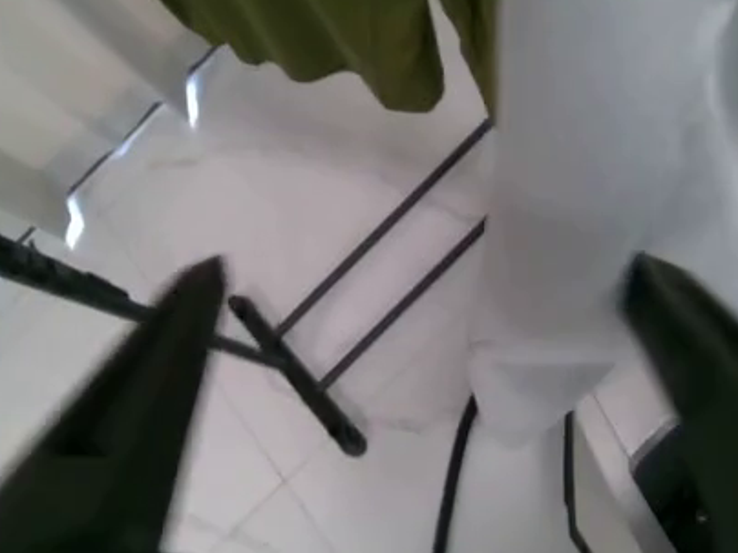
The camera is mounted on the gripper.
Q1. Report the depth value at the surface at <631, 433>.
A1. 0.68 meters

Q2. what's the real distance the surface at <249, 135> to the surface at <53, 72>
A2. 0.42 meters

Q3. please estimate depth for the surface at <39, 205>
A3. 1.38 meters

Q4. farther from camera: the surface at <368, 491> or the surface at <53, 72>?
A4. The surface at <53, 72>

